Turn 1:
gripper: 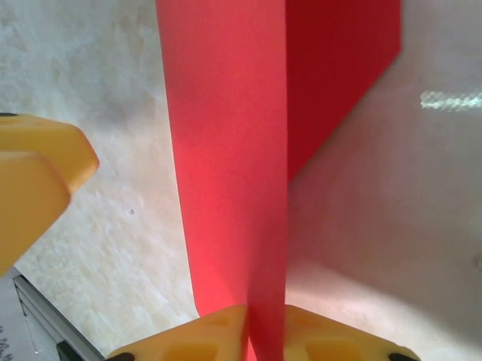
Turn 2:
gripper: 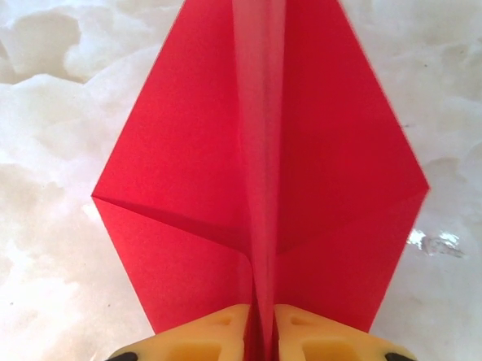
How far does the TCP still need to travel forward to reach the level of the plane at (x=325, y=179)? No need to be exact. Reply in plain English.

It's 1 inch.

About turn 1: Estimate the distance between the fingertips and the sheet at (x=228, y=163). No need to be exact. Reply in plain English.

It measures 2 inches.

